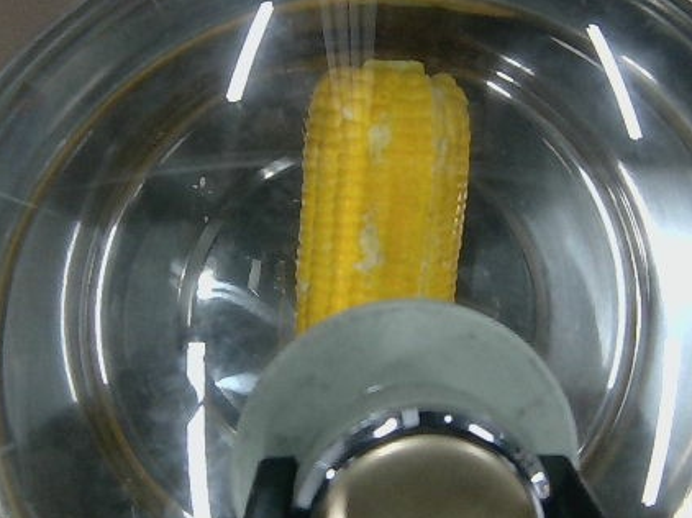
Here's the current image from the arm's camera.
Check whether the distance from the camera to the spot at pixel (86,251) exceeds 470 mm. No.
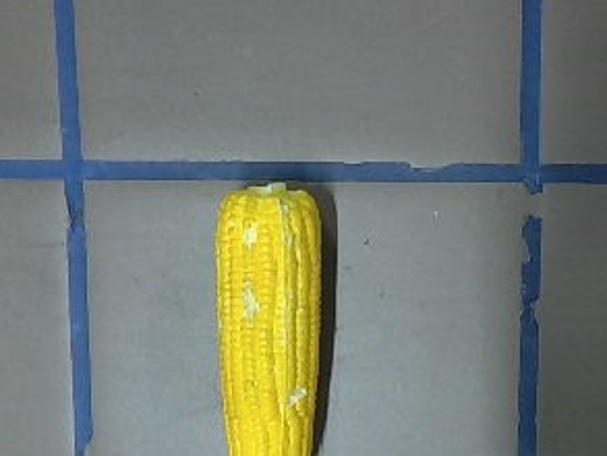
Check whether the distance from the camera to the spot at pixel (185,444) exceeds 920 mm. No.
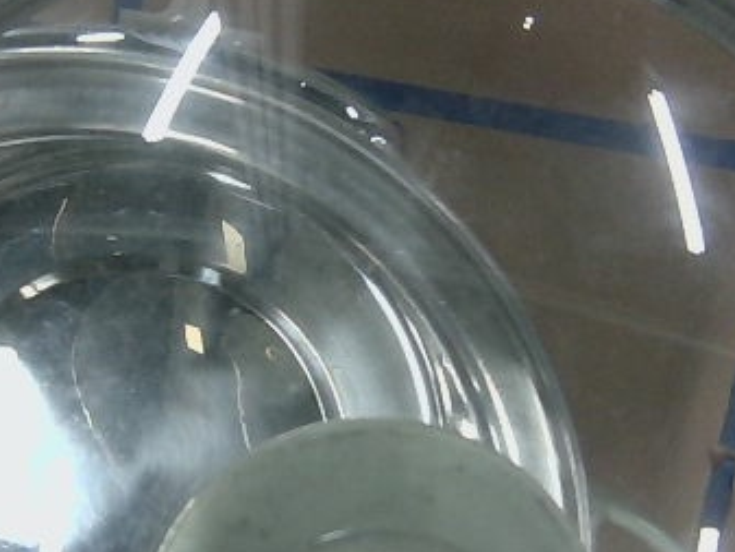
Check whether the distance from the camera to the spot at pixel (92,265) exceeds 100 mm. Yes.
